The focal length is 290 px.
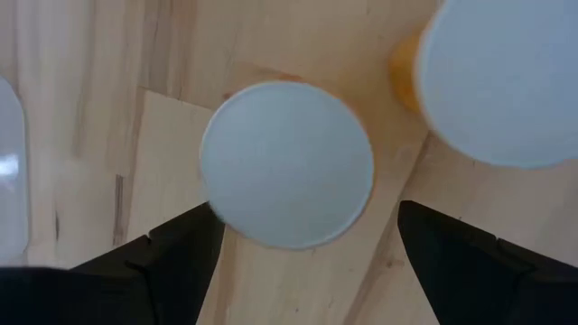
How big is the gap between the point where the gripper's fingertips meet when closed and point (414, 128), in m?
0.062

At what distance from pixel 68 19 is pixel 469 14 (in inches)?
6.56

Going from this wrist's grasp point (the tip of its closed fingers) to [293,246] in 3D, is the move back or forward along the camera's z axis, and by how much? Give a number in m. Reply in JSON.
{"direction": "back", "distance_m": 0.031}

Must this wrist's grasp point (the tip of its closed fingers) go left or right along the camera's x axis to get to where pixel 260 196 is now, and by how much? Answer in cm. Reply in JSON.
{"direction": "left", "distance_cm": 1.8}

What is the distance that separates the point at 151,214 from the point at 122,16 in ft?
0.333

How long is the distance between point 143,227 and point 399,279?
0.147 metres

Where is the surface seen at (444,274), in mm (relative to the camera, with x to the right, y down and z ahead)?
(43, 31, 81)

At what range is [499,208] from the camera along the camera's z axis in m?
0.138

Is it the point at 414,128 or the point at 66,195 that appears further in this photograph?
the point at 66,195

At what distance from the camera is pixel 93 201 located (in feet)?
0.551

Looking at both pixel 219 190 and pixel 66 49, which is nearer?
pixel 219 190

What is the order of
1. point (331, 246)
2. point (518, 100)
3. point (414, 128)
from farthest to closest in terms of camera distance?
point (331, 246), point (414, 128), point (518, 100)

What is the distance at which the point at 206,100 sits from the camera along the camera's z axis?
0.140 m

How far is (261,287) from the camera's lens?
17.1cm

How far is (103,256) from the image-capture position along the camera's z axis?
0.064 m

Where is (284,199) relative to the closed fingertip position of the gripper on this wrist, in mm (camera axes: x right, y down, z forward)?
(-12, -10, -35)

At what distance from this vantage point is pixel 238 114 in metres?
0.070

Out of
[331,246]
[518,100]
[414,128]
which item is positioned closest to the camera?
[518,100]

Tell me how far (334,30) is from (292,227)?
0.089 m

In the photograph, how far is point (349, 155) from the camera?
0.229ft

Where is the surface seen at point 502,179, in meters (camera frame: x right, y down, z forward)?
(0.098, 0.006, 0.134)

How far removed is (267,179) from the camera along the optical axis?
0.074 meters

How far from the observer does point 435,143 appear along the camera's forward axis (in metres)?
0.133

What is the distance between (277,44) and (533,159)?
0.334 ft

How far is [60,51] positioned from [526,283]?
0.649ft

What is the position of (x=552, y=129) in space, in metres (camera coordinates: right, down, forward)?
(0.056, -0.008, 0.062)

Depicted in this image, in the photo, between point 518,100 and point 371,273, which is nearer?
point 518,100
